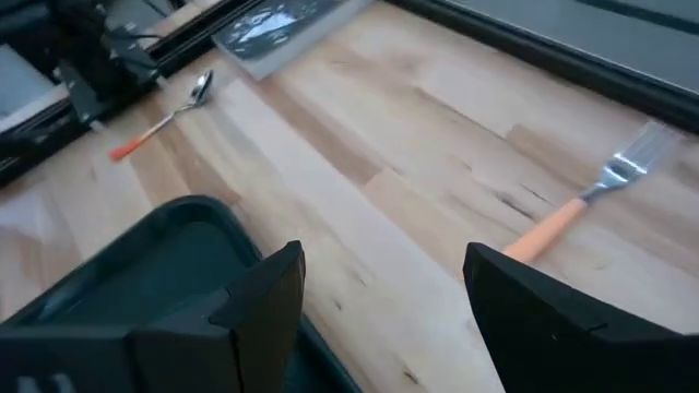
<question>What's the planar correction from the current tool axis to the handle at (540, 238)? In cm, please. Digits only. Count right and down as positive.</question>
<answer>12.9, 6.5</answer>
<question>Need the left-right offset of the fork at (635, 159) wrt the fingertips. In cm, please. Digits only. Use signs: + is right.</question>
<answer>22.2</answer>
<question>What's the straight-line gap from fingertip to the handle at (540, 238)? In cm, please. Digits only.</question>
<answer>20.5</answer>
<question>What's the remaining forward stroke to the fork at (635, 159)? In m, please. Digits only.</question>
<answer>0.189</answer>
